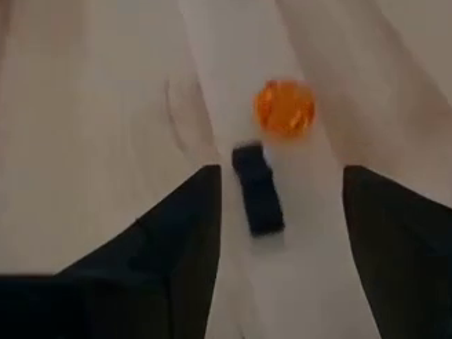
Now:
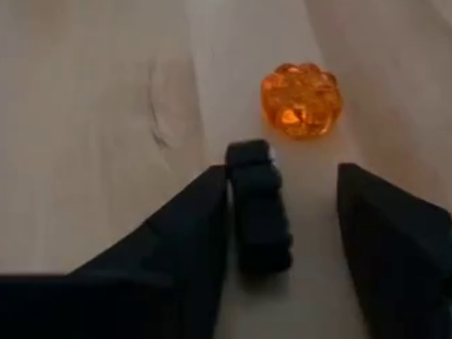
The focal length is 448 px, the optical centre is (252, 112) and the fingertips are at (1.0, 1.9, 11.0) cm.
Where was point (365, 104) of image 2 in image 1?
[333, 105]
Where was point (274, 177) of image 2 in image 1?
[268, 170]
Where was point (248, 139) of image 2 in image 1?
[247, 142]
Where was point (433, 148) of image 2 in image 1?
[385, 138]
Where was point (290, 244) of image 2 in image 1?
[282, 215]
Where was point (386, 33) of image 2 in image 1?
[348, 42]
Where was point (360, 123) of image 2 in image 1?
[330, 121]
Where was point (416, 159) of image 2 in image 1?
[373, 147]
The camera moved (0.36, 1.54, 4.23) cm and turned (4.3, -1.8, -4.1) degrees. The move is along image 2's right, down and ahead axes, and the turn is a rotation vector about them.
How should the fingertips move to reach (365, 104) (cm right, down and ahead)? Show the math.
Same point in image 1: (333, 105)
Lens distortion: small
Corrected for the turn = (333, 105) rotated by (-4.3, 1.8, 4.1) degrees = (347, 145)
Disparity in y = 145 − 104 = 41 px
Pixels from centre = 145 − 112 = 33 px
Depth = (focal length × move down − pixels from centre × move ahead) / disparity = (448 × 1.54 − 33 × 4.23) / 41 = (689.92 − 139.59) / 41 = 550.33 / 41 = 13.4 cm
Right of the camera = (x − centre x) × depth / focal length = (365 − 252) × 13.4 / 448 = 3.4 cm
Down from the camera = (y − centre y) × depth / focal length = (104 − 112) × 13.4 / 448 = -0.2 cm
From the fingertips = (right, down, depth) − fingertips = (3.4, -0.2, 13.4) − (1.0, 1.9, 11.0) = (2.4, -2.1, 2.4) cm
If I closed now, would that point be between the fingertips? no
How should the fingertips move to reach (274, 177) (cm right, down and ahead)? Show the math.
Same point in image 1: (268, 170)
Lens distortion: small
Corrected for the turn = (268, 170) rotated by (-4.3, 1.8, 4.1) degrees = (277, 206)
Disparity in y = 206 − 177 = 29 px
Pixels from centre = 206 − 112 = 94 px
Depth = (focal length × move down − pixels from centre × move ahead) / disparity = (448 × 1.54 − 94 × 4.23) / 29 = (689.92 − 397.62) / 29 = 292.3 / 29 = 10.1 cm
Right of the camera = (x − centre x) × depth / focal length = (274 − 252) × 10.1 / 448 = 0.5 cm
Down from the camera = (y − centre y) × depth / focal length = (177 − 112) × 10.1 / 448 = 1.5 cm
From the fingertips = (right, down, depth) − fingertips = (0.5, 1.5, 10.1) − (1.0, 1.9, 11.0) = (-0.5, -0.4, -0.9) cm
If I closed now, would that point be between the fingertips? yes
